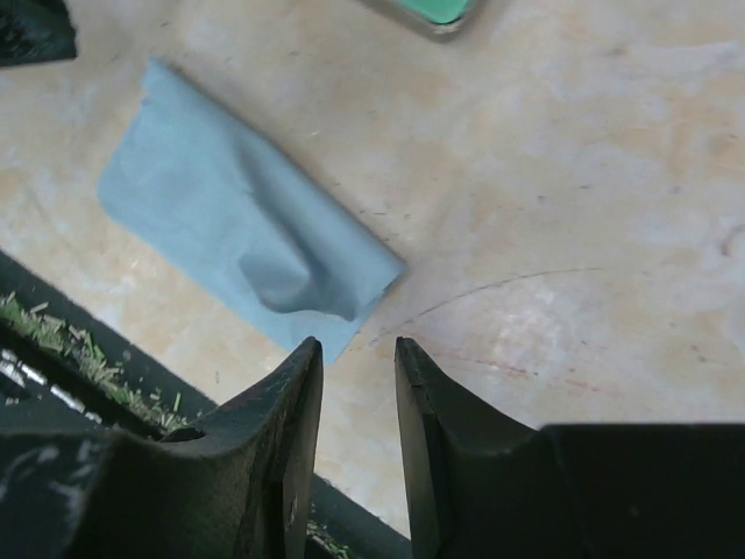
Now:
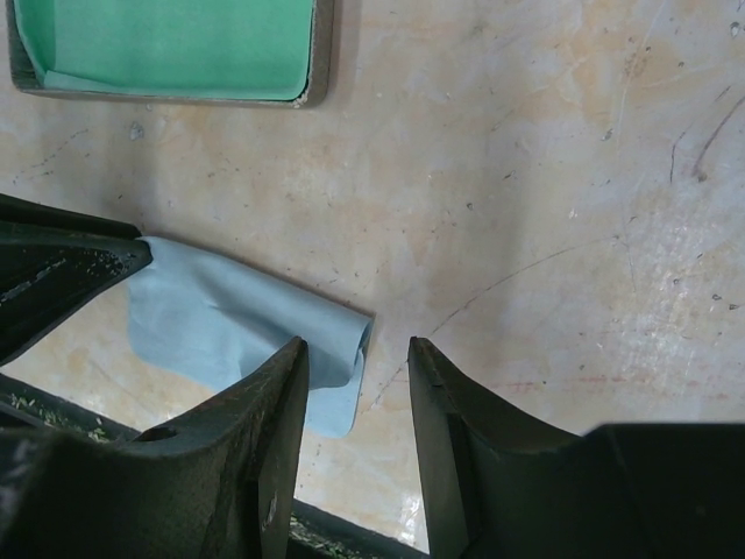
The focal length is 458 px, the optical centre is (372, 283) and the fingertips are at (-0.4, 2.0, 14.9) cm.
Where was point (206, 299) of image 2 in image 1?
[240, 181]
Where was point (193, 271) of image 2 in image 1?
[235, 146]
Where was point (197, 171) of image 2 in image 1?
[278, 42]
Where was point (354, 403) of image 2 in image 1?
[348, 338]
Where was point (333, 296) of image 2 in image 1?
[372, 229]
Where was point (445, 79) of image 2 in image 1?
[571, 80]
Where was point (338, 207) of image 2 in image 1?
[418, 146]
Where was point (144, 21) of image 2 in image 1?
out of view
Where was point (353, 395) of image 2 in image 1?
[350, 331]
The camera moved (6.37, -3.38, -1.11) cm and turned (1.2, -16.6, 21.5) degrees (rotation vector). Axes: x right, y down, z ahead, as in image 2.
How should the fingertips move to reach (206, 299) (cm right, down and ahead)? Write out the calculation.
Same point in image 1: (240, 181)
Lens distortion: small
Corrected for the turn = (240, 181) rotated by (-1.2, 16.6, -21.5) degrees = (349, 224)
Parallax in x = 349 − 206 = 143 px
Pixels from centre = 349 − 372 = -23 px
Depth = (focal length × move right − pixels from centre × move ahead) / parallax = (458 × 6.37 − (-23) × (-1.11)) / 143 = (2917.46 − 25.53) / 143 = 2891.93 / 143 = 20.2 cm
Right of the camera = (x − centre x) × depth / focal length = (206 − 372) × 20.2 / 458 = -7.3 cm
Down from the camera = (y − centre y) × depth / focal length = (299 − 283) × 20.2 / 458 = 0.7 cm
From the fingertips = (right, down, depth) − fingertips = (-7.3, 0.7, 20.2) − (-0.4, 2.0, 14.9) = (-6.9, -1.3, 5.3) cm
Would the fingertips close on that exact spot? no
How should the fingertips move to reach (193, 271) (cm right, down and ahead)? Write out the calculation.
Same point in image 1: (235, 146)
Lens distortion: small
Corrected for the turn = (235, 146) rotated by (-1.2, 16.6, -21.5) degrees = (333, 196)
Parallax in x = 333 − 193 = 140 px
Pixels from centre = 333 − 372 = -39 px
Depth = (focal length × move right − pixels from centre × move ahead) / parallax = (458 × 6.37 − (-39) × (-1.11)) / 140 = (2917.46 − 43.29) / 140 = 2874.17 / 140 = 20.5 cm
Right of the camera = (x − centre x) × depth / focal length = (193 − 372) × 20.5 / 458 = -8.0 cm
Down from the camera = (y − centre y) × depth / focal length = (271 − 283) × 20.5 / 458 = -0.5 cm
From the fingertips = (right, down, depth) − fingertips = (-8.0, -0.5, 20.5) − (-0.4, 2.0, 14.9) = (-7.6, -2.5, 5.6) cm
Would the fingertips close on that exact spot? no
